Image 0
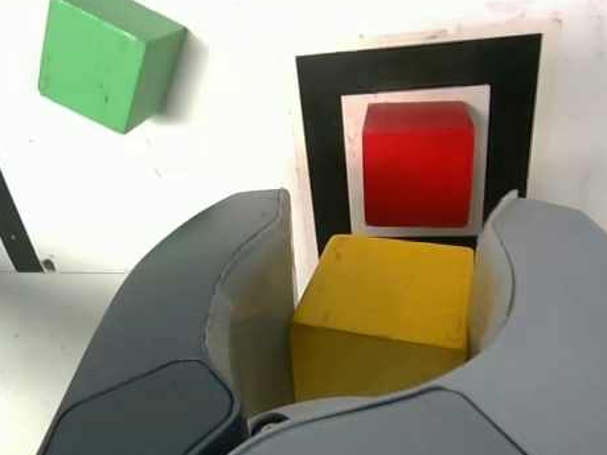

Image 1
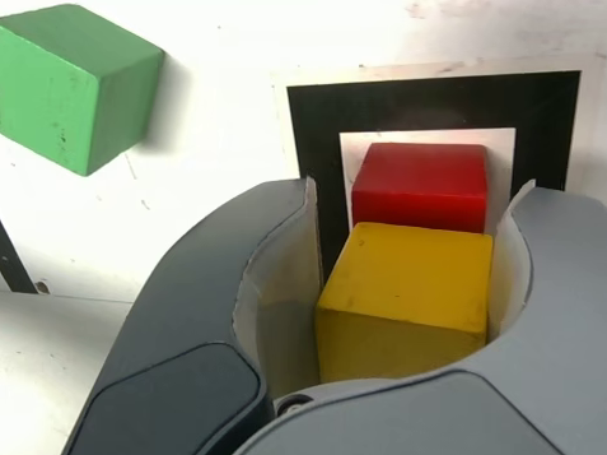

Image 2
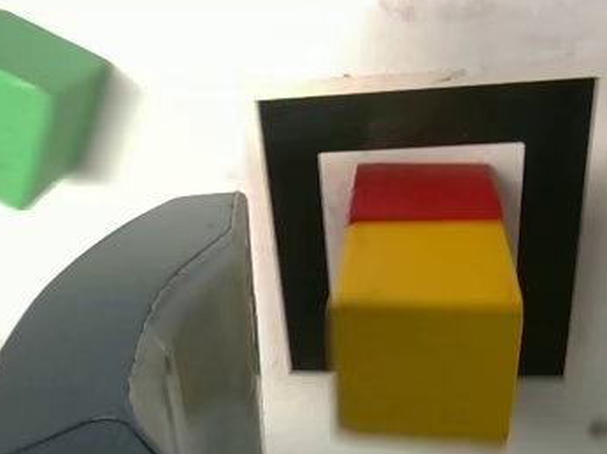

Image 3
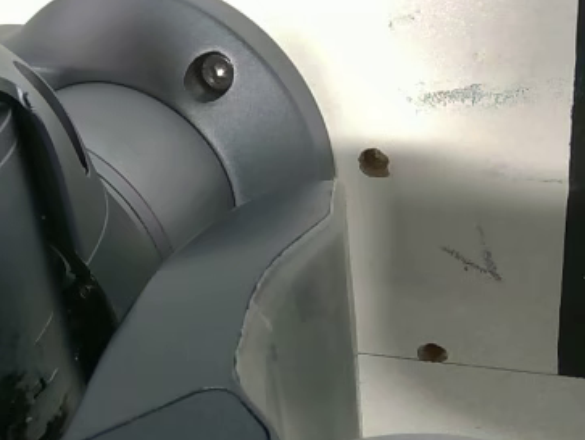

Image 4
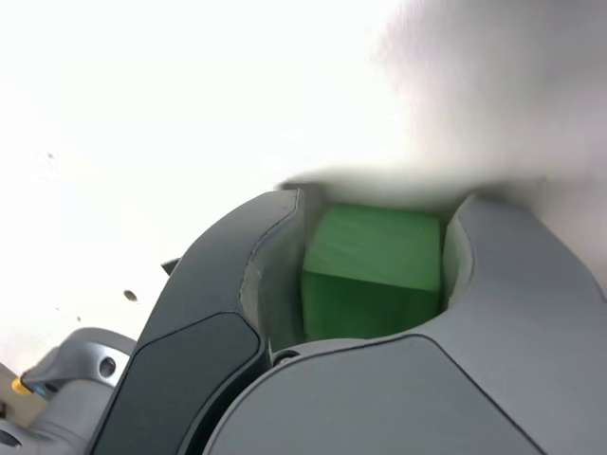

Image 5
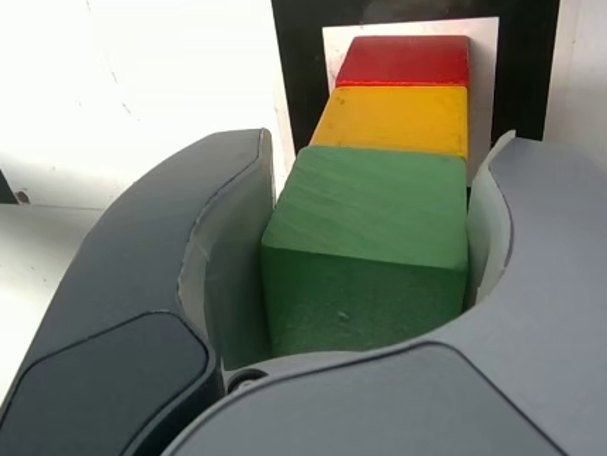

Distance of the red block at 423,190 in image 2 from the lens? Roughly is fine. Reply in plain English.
It's 20 cm away.
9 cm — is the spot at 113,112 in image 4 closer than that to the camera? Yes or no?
No
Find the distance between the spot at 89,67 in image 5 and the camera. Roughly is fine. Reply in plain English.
Maybe 24 cm.
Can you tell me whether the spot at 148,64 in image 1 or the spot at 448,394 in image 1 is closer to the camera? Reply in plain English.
The spot at 448,394 in image 1 is nearer.
